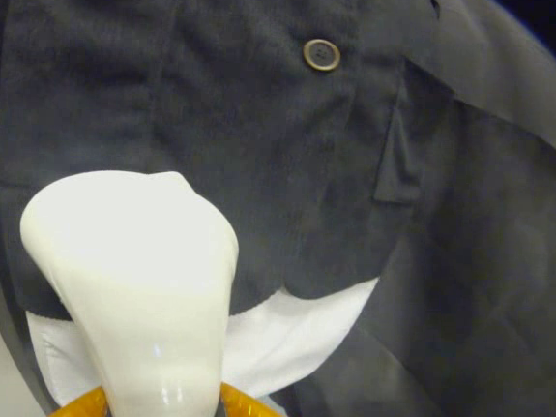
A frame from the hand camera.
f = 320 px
Distance of the dark buttoned shirt at x=172, y=92 from the lens (cm)? -> 14
What depth would a depth sensor at the camera report for the spot at x=259, y=75 (cm)? -> 16
distance camera the spot at x=11, y=52
In cm, please. -> 9
which is deeper the spot at x=161, y=379 or the spot at x=219, y=56 -> spot at x=219, y=56
In this picture, how far from the camera is the spot at x=2, y=64 (cm)? -> 9
